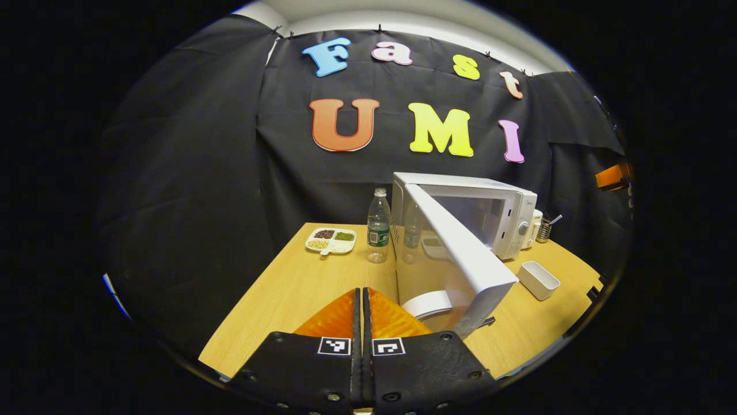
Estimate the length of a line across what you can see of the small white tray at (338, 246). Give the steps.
Real size ~ 15.2 cm
Opposite edges: (306, 241), (355, 241)
Size in the image = 355 - 306 = 49 px
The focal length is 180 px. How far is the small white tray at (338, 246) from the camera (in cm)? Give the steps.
Distance = focal length * real size / size in the image = 180 * 15.2 / 49 = 55.8 cm
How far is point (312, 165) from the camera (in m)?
0.715
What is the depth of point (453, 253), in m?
0.117
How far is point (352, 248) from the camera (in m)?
0.514
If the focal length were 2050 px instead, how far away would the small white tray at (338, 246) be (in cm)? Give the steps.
Distance = focal length * real size / size in the image = 2050 * 15.2 / 49 = 635.9 cm
